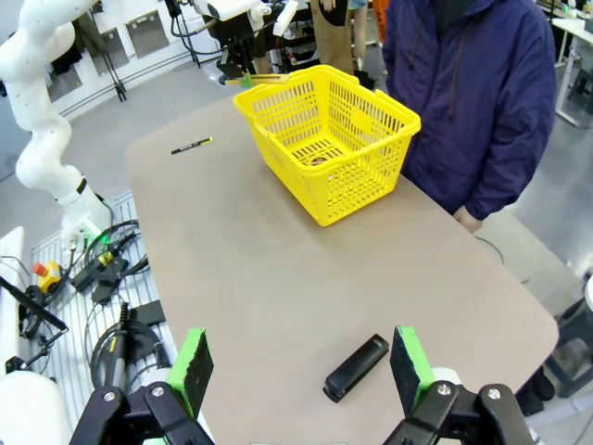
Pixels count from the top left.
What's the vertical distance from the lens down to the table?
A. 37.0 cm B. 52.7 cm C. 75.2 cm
B
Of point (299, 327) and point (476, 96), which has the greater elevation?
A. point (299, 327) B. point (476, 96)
B
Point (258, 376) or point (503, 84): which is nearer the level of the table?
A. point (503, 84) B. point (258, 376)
B
